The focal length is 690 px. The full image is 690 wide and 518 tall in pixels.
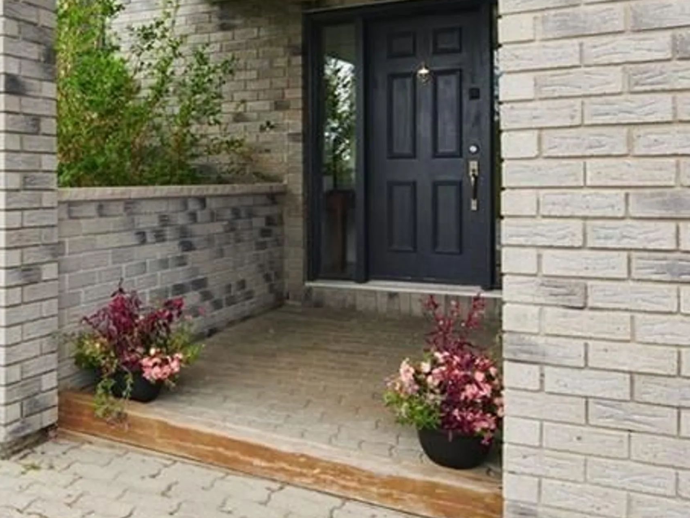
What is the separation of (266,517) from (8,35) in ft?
7.51

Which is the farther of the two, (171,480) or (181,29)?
(181,29)

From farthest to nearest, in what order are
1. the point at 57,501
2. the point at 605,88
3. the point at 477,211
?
the point at 477,211
the point at 57,501
the point at 605,88

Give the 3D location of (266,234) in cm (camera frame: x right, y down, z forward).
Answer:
(-65, -21, 551)

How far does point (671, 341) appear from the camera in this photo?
7.10 ft

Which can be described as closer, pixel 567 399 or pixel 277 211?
pixel 567 399

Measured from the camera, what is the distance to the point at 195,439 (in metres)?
3.08

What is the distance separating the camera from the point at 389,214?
19.0ft

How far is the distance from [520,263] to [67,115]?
9.51 feet

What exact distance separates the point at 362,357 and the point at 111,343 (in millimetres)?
1594

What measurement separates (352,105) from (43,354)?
347cm

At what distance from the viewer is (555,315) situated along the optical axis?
7.34ft

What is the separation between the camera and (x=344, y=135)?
5.80 meters

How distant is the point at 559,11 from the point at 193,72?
13.4ft

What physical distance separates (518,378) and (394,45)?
395cm

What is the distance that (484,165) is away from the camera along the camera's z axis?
544 cm

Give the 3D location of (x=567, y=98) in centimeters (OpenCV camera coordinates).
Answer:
(63, -48, 217)

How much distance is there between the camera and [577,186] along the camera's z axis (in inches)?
86.2

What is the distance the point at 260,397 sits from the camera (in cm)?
352

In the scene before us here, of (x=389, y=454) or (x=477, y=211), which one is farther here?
(x=477, y=211)

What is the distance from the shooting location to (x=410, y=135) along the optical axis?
5652mm

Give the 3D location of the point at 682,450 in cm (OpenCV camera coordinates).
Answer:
(89, 51, 218)

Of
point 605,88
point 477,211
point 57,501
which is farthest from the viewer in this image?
point 477,211
